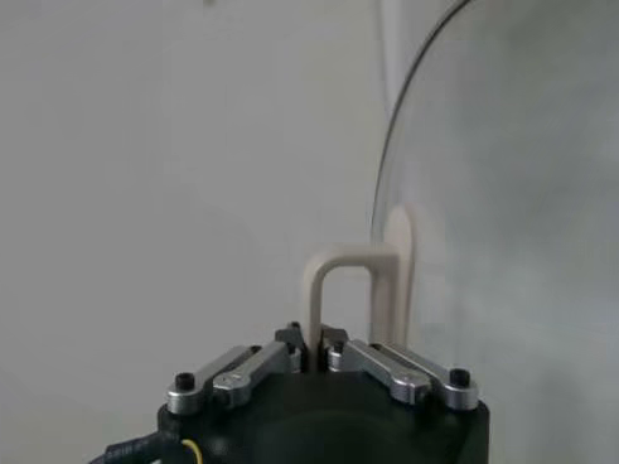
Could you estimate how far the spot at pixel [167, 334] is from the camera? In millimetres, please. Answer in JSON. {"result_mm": 525}
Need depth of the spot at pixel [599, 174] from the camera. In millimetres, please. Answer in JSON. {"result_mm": 204}
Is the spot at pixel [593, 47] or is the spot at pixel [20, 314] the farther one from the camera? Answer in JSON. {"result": "spot at pixel [20, 314]"}
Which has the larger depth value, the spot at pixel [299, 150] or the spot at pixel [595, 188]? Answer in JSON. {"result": "spot at pixel [299, 150]"}
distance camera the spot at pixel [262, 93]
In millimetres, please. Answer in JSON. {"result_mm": 510}
